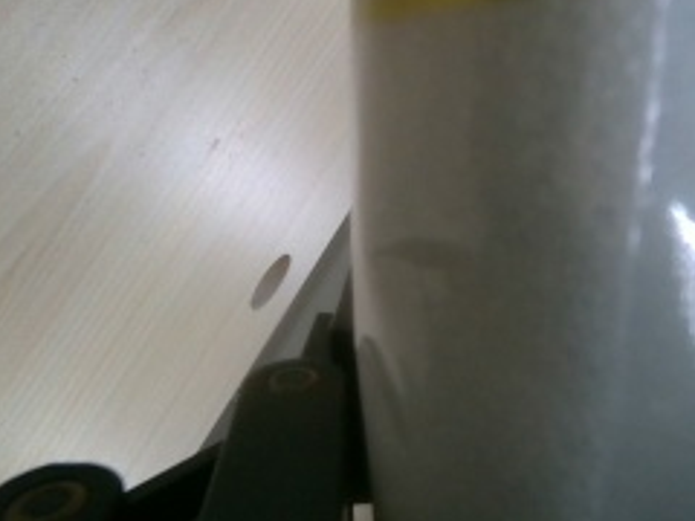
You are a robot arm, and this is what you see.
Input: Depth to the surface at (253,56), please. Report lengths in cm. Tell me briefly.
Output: In this image, the depth of the surface at (253,56) is roughly 31.0 cm.
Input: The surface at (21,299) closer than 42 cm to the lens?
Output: Yes
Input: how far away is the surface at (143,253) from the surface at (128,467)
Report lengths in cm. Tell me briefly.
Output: Straight-line distance, the surface at (128,467) to the surface at (143,253): 20.9 cm.
